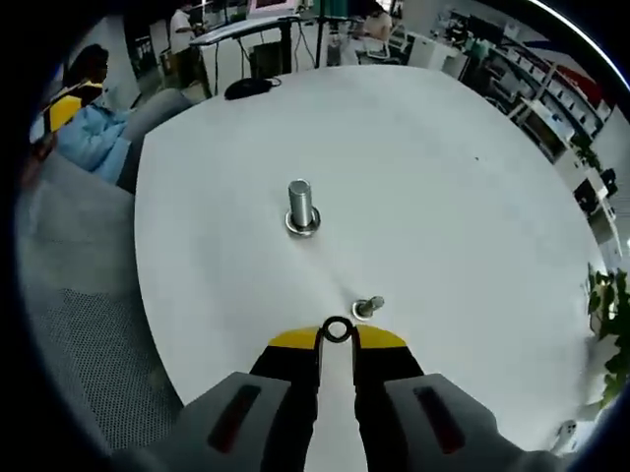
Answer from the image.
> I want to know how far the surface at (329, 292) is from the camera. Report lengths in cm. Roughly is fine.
20 cm.
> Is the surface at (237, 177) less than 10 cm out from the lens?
No.
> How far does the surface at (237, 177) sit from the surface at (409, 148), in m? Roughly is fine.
0.27 m.
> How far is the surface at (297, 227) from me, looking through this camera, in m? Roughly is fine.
0.21 m.
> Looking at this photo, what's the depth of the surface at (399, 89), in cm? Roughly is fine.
43 cm.
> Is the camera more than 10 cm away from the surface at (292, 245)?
Yes.
